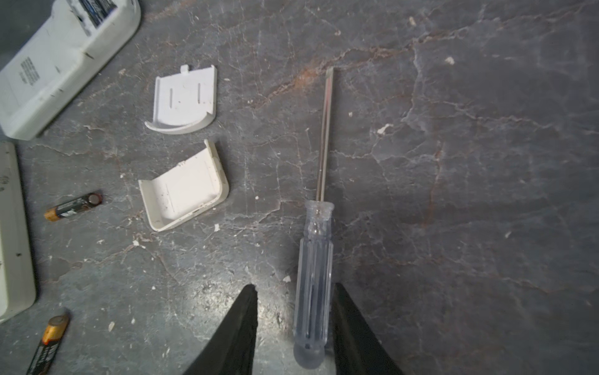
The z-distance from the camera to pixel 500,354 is 0.093 m.
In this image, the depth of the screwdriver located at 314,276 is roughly 0.114 m.
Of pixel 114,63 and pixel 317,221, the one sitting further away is pixel 114,63.
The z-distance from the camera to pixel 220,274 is 0.129 m.
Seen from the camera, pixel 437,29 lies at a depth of 0.114 m.
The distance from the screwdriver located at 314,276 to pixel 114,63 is 0.218 m.
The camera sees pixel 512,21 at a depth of 0.106 m.
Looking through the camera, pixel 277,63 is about 0.135 m away.
